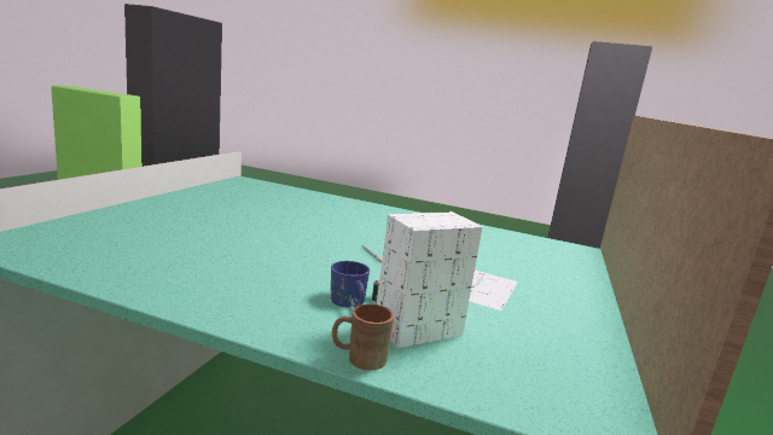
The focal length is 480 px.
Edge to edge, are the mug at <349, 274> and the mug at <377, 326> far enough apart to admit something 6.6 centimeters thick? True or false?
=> true
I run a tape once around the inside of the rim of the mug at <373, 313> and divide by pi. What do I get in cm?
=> 6.3
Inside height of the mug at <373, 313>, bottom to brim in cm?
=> 8.5
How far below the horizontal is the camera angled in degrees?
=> 16
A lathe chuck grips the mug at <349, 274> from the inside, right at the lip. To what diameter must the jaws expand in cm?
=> 7.8
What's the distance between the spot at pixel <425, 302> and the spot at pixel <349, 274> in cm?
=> 25.3
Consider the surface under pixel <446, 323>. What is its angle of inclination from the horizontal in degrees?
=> 90
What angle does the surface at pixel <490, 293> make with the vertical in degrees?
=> 90
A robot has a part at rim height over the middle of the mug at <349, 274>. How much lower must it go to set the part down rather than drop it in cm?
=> 7.3
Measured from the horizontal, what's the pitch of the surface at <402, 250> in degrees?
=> 90
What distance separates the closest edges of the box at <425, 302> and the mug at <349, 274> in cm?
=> 3.6
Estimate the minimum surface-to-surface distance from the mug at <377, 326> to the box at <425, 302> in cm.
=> 3.6
